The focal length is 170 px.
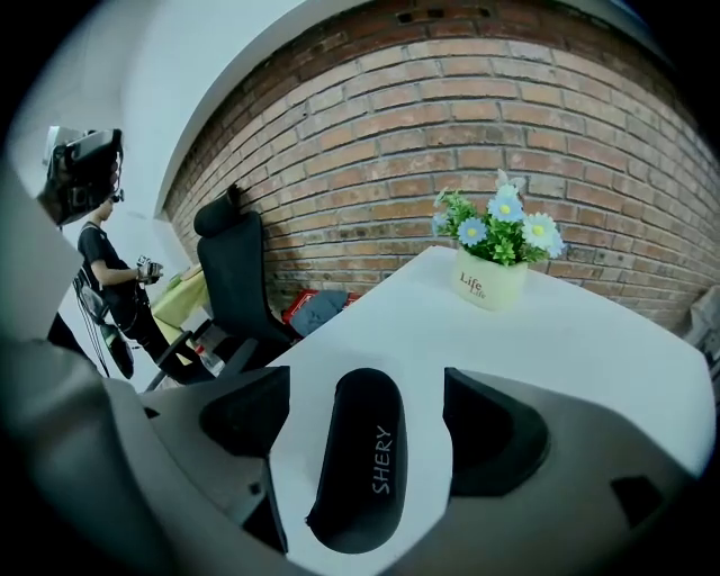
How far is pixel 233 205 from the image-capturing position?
0.54 metres

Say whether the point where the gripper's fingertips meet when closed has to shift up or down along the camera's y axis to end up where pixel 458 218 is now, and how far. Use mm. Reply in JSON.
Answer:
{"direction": "up", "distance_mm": 153}

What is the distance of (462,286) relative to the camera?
257 millimetres

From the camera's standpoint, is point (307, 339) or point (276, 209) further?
point (276, 209)

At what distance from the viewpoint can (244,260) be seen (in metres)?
0.62

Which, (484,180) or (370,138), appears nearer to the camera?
(484,180)

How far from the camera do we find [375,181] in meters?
0.43

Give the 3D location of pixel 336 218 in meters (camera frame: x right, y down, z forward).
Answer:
(-0.083, -0.232, 0.547)

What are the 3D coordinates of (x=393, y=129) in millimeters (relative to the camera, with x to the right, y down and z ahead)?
(79, -394, 332)

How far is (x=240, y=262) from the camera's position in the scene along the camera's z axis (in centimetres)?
62.7

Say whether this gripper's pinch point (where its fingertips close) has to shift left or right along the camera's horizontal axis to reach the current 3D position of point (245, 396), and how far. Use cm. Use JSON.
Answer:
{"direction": "left", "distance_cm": 3.4}

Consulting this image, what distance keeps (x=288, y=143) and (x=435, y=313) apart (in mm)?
645

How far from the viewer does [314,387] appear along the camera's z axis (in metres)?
0.20

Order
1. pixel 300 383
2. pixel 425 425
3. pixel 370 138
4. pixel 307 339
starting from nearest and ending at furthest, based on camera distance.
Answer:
pixel 425 425 → pixel 300 383 → pixel 307 339 → pixel 370 138

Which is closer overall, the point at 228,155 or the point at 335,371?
the point at 335,371

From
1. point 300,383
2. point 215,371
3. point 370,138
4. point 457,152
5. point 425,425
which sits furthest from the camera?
point 215,371

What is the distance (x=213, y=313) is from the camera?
786mm

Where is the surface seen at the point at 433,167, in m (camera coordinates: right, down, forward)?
(0.180, -0.302, 0.356)

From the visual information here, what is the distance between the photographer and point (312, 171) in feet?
1.54

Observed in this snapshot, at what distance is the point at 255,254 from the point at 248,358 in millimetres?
386

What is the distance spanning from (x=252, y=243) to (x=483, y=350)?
754 mm

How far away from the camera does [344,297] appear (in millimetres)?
715

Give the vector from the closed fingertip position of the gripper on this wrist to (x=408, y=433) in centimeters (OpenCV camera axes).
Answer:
(5.5, 9.6, 3.3)

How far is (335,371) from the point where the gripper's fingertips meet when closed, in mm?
130

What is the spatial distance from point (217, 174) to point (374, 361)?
1047mm

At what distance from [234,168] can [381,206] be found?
26.69 inches

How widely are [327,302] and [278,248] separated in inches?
13.83
